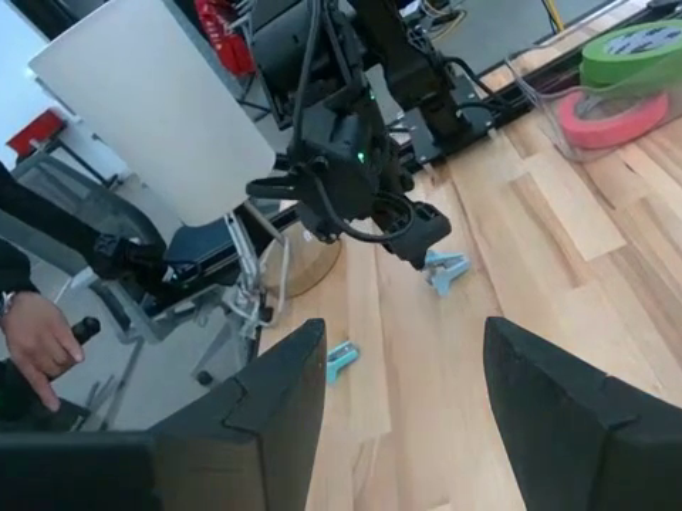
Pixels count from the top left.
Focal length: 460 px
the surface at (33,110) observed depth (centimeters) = 486
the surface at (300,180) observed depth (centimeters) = 35
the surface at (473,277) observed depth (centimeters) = 52
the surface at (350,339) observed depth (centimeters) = 56
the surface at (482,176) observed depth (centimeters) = 63
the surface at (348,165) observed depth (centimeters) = 33
